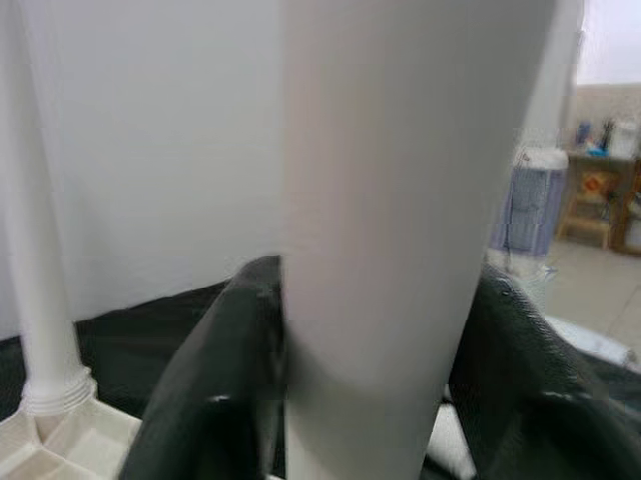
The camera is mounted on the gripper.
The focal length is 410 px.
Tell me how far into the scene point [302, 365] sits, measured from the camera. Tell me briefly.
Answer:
0.071 m.
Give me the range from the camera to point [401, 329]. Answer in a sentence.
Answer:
It's 0.062 m away.
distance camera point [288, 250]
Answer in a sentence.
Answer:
Its depth is about 0.065 m.
